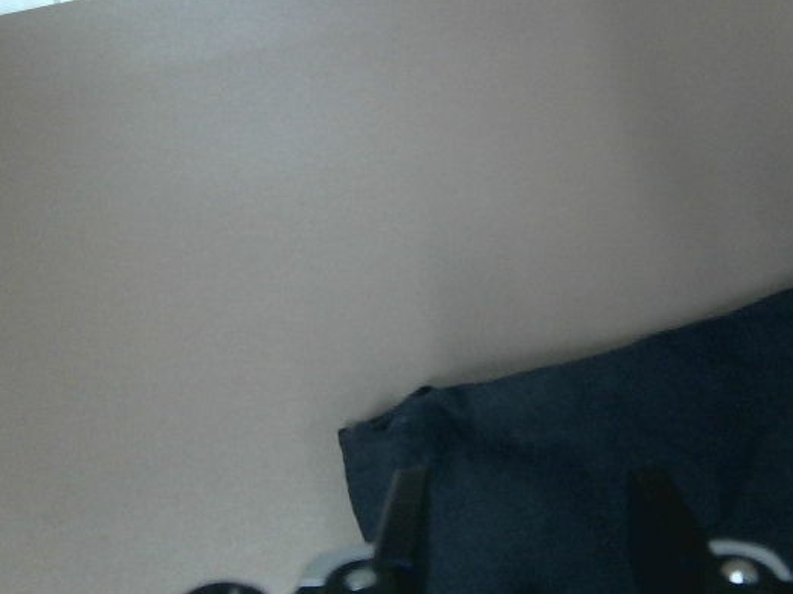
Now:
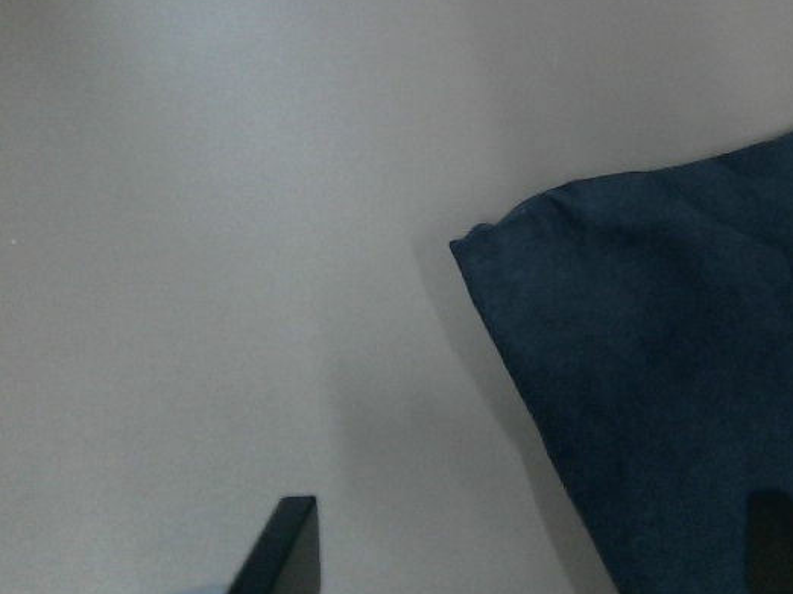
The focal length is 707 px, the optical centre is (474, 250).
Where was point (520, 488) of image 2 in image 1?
out of view
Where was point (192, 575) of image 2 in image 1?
out of view
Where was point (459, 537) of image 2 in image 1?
out of view
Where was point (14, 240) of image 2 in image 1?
out of view
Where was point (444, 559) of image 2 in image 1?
out of view
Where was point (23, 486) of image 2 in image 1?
out of view
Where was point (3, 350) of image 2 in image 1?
out of view
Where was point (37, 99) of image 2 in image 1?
out of view
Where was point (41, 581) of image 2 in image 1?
out of view
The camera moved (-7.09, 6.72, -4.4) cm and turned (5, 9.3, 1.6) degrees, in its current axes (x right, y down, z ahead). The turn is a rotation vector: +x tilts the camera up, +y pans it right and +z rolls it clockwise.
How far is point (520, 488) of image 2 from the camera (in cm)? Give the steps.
Match in image 1: out of view, so can't triangulate
Depth by eye ≈ 23.1 cm
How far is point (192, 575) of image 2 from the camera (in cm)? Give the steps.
Match in image 1: out of view, so can't triangulate
Depth by eye ≈ 21.3 cm
